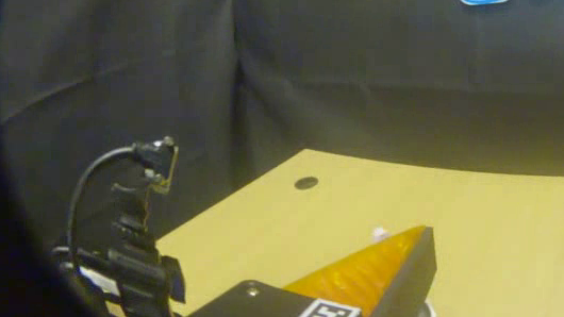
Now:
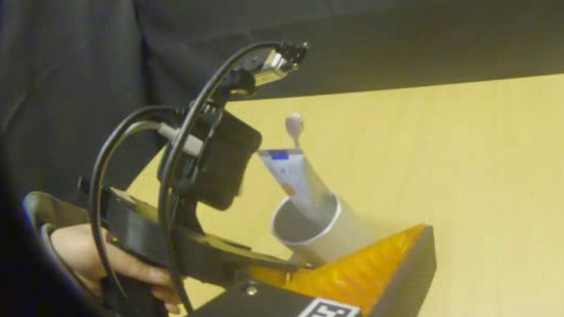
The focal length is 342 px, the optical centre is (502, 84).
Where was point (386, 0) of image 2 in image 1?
[541, 80]
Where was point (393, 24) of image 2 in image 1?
[543, 107]
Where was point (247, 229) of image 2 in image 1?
hidden
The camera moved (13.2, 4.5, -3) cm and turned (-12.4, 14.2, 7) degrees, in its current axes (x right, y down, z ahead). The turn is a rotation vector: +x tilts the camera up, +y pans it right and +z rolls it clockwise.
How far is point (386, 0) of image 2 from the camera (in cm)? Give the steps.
In image 1: (541, 80)
Lens distortion: too large to triangulate
Estimated depth ≈ 60.5 cm
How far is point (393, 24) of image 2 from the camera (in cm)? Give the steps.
In image 1: (543, 107)
Lens distortion: too large to triangulate
Estimated depth ≈ 62.9 cm
